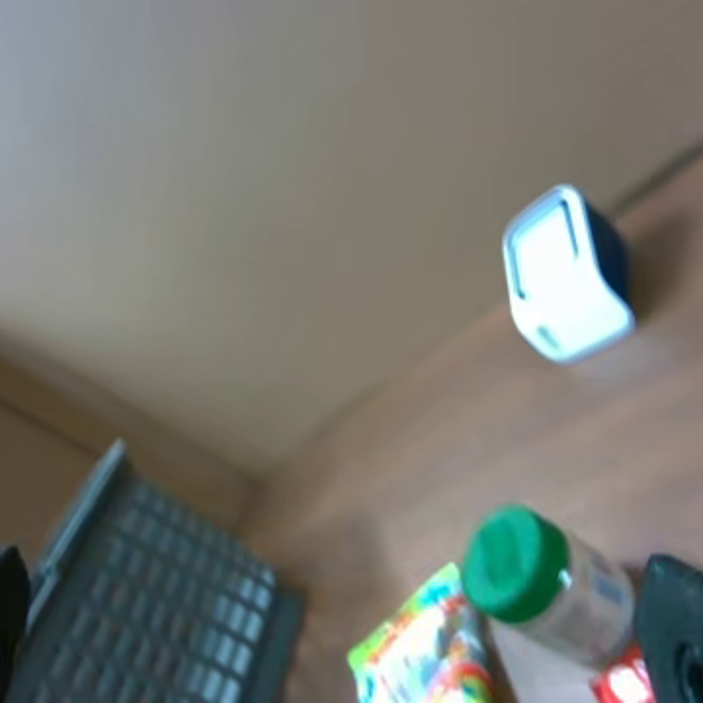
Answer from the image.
> Right or left: which way to slide the gripper toward the container at 543,584?
right
> Approach-axis distance from fingertips to the container at 543,584, please. Use m.
0.187m
> Quick one: in the hand's frame, is the container at 543,584 up or down from the tool line, and how far? Use m.
0.187m down
